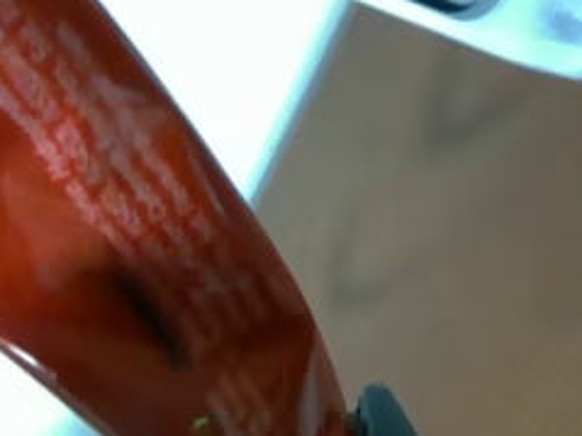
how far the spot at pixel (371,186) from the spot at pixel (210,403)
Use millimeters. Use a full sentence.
A string stretched from the spot at pixel (371,186) to the spot at pixel (210,403) would measure 380 mm.
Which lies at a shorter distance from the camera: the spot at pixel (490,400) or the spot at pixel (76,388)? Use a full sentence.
The nearer to the camera, of the spot at pixel (490,400) and the spot at pixel (76,388), is the spot at pixel (76,388).
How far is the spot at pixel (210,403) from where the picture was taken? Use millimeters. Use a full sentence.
Seen from the camera, the spot at pixel (210,403) lies at a depth of 66 mm.
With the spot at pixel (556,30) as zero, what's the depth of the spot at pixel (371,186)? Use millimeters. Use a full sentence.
Taking the spot at pixel (556,30) as the reference, the spot at pixel (371,186) is farther away by 141 mm.
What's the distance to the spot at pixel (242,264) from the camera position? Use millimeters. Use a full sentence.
By my estimate, the spot at pixel (242,264) is 68 mm from the camera.
